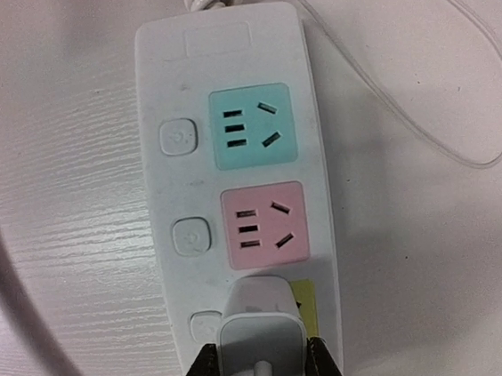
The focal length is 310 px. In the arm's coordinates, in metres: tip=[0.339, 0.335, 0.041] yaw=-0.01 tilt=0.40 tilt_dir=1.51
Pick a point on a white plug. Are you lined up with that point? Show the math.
White plug: pixel (262, 344)
Where the gripper would land: (260, 357)
Offset right in the picture ≈ 0.001 m
Offset up in the picture ≈ 0.008 m
Picture right, in the arm's axes = (cos(yaw), sin(yaw)) = (cos(-0.01), sin(-0.01)) = (1.000, -0.010)
Picture up, in the arm's axes = (-sin(yaw), cos(yaw)) = (0.010, 1.000)
Move = offset right * picture right + offset up * picture up = 0.001 * (1.000, -0.010) + 0.008 * (0.010, 1.000) = (0.001, 0.008) m
New position = tip + move = (0.339, 0.335) + (0.001, 0.008) = (0.340, 0.343) m
Distance to move = sqrt(0.001^2 + 0.008^2) = 0.008 m
Lined up (within 0.02 m)? 0.008 < 0.02, so yes
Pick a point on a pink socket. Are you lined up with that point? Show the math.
Pink socket: pixel (262, 226)
Where the gripper would land: (260, 357)
Offset right in the picture ≈ 0.002 m
Offset up in the picture ≈ 0.041 m
Picture right, in the arm's axes = (cos(yaw), sin(yaw)) = (cos(-0.01), sin(-0.01)) = (1.000, -0.010)
Picture up, in the arm's axes = (-sin(yaw), cos(yaw)) = (0.010, 1.000)
Move = offset right * picture right + offset up * picture up = 0.002 * (1.000, -0.010) + 0.041 * (0.010, 1.000) = (0.002, 0.041) m
New position = tip + move = (0.339, 0.335) + (0.002, 0.041) = (0.341, 0.376) m
Distance to move = sqrt(0.002^2 + 0.041^2) = 0.041 m
Lined up (within 0.02 m)? 0.041 >= 0.02, so no
